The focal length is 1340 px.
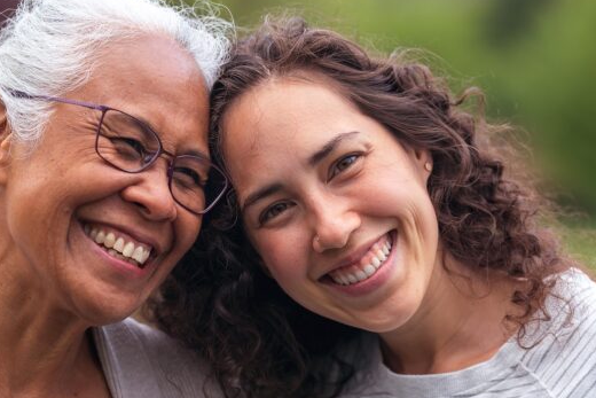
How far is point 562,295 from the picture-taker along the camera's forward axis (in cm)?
263

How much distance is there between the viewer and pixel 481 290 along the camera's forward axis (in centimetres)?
274

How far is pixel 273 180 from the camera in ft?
8.42

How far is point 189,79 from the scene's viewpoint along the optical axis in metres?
2.61

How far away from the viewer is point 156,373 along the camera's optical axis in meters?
2.79

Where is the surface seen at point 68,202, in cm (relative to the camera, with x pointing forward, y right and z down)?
(244, -42, 1)

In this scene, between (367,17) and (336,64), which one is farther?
(367,17)

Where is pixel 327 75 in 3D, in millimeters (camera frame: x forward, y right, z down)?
(2656, 57, -243)

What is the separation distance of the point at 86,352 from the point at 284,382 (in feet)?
1.38

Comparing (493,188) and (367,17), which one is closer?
(493,188)

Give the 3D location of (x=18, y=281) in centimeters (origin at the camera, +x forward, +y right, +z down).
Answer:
(256, -54, 16)

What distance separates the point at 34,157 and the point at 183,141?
0.94ft

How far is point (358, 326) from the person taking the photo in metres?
2.61

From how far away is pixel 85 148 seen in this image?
2.44 metres

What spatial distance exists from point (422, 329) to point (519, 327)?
0.20m

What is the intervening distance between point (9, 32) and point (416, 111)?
84 centimetres

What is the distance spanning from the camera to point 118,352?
2774 mm

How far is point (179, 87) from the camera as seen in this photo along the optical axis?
2.58 m

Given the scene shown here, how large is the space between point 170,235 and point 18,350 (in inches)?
14.8

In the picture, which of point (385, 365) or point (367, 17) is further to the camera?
point (367, 17)

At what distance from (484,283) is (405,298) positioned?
0.82 ft
